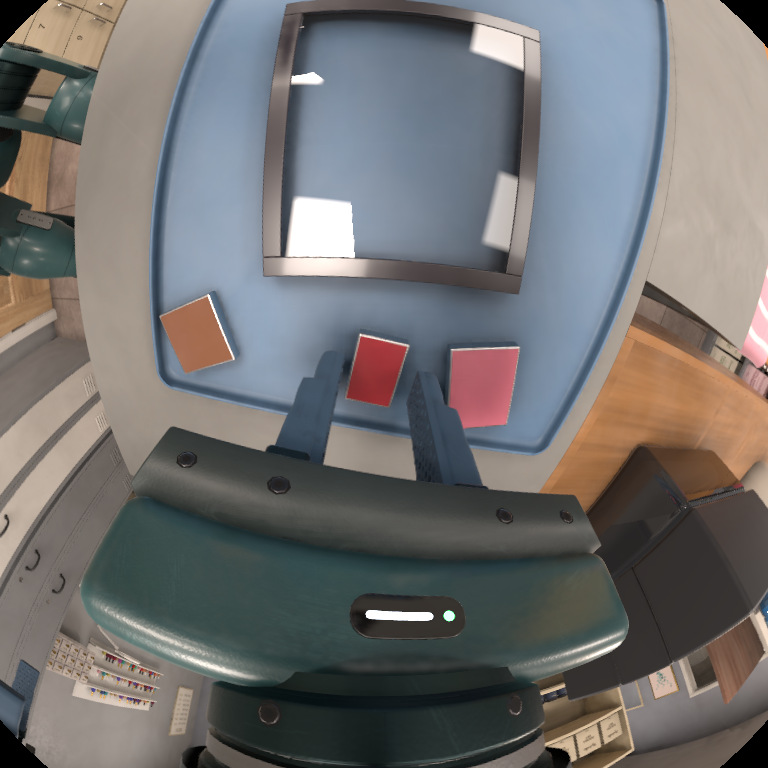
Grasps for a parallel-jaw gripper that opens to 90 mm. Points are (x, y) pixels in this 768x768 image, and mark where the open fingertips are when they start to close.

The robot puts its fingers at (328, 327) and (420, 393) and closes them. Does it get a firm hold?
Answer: Yes

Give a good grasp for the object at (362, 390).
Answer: [[330, 358], [419, 376]]

